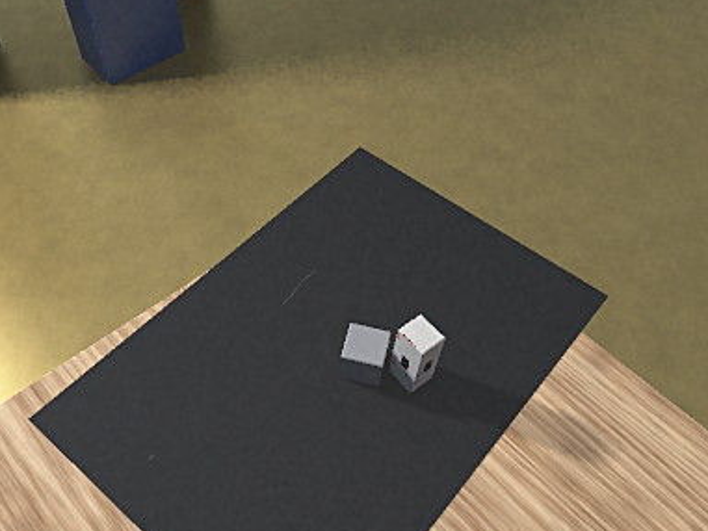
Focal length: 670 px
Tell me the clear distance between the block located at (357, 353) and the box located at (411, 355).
0.005 meters.

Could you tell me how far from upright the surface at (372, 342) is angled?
90°.

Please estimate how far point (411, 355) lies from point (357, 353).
0.041 meters.

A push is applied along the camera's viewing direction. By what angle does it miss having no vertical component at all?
52°.

